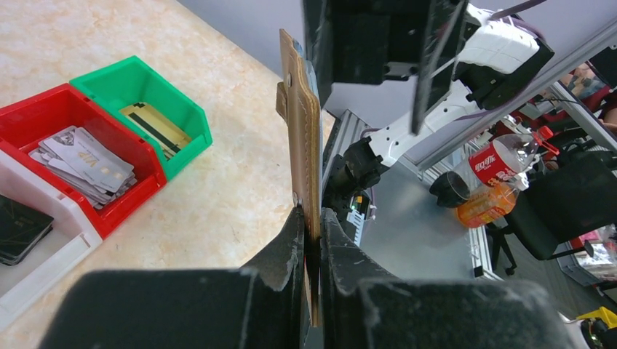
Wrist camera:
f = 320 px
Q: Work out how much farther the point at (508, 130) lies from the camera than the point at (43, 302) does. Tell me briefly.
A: 36.2 inches.
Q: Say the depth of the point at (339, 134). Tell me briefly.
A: Close to 33.7 inches.
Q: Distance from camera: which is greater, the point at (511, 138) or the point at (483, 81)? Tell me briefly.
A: That would be the point at (511, 138).
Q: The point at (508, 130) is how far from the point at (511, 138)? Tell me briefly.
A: That's roughly 20.9 inches.
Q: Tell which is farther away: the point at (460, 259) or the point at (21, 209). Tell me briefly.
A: The point at (460, 259).
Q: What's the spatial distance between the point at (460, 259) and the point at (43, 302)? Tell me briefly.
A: Roughly 34.5 inches.
